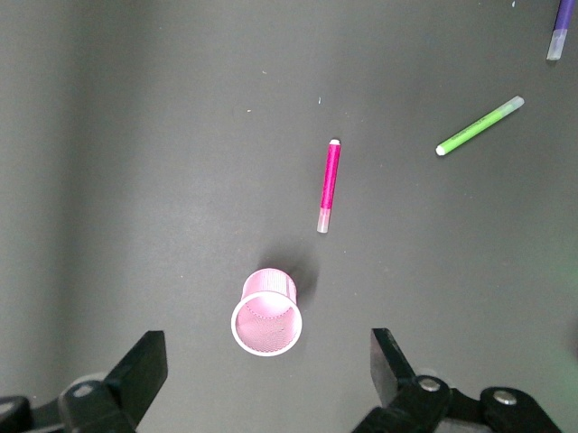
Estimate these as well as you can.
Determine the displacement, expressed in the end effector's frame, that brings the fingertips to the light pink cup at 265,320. Shift 1.2 in to the left, 4.9 in down and 14.2 in forward.
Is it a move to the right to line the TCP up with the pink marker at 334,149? Yes
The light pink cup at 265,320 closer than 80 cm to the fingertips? Yes
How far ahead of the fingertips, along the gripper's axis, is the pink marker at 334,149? Close to 13.4 in.
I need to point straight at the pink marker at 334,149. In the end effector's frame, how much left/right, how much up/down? The in-plane displacement from the gripper axis to the pink marker at 334,149 amounts to 2.7 in to the right and 5.2 in up.
